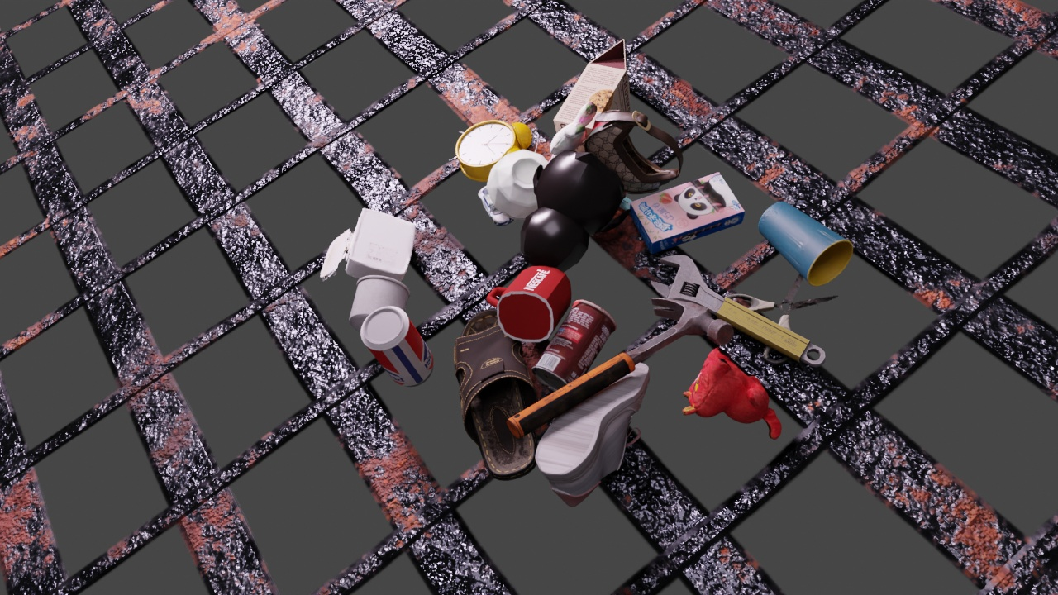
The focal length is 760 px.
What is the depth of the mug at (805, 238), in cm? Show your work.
Edges: (759, 218), (843, 270)
Real span ≈ 14.1 cm
Span in the image = sqrt((843 - 759)^2 + (270 - 218)^2) = 99 px
Distance = focal length * real span / span in the image = 760 * 14.1 / 99 = 108.2 cm
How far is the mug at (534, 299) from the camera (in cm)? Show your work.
Edges: (486, 299), (571, 299)
Real span ≈ 12.3 cm
Span in the image = 571 - 486 = 85 px
Distance = focal length * real span / span in the image = 760 * 12.3 / 85 = 110.0 cm
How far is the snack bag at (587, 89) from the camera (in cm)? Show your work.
Edges: (622, 40), (556, 130)
Real span ≈ 19.2 cm
Span in the image = sqrt((622 - 556)^2 + (130 - 40)^2) = 112 px
Distance = focal length * real span / span in the image = 760 * 19.2 / 112 = 130.3 cm
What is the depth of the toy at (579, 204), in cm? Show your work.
Edges: (602, 162), (525, 260)
Real span ≈ 18.8 cm
Span in the image = sqrt((602 - 525)^2 + (260 - 162)^2) = 125 px
Distance = focal length * real span / span in the image = 760 * 18.8 / 125 = 114.3 cm
